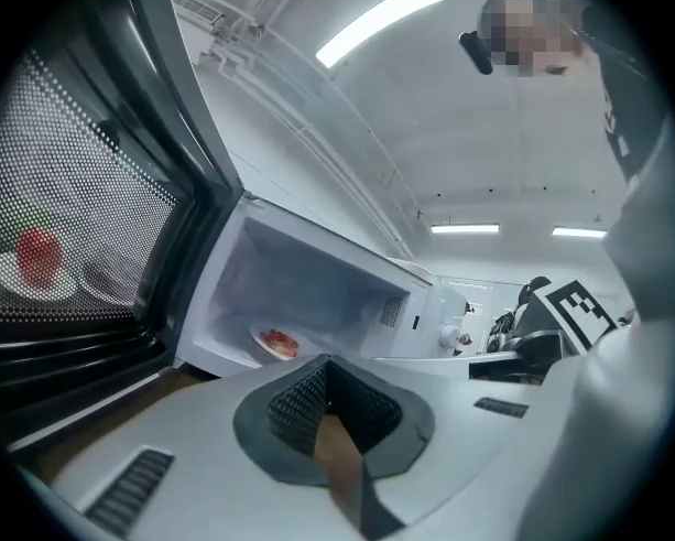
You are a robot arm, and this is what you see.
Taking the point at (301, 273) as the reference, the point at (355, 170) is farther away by 2.0 m.
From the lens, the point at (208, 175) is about 0.1 m away.
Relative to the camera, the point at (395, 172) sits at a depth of 2.2 m.
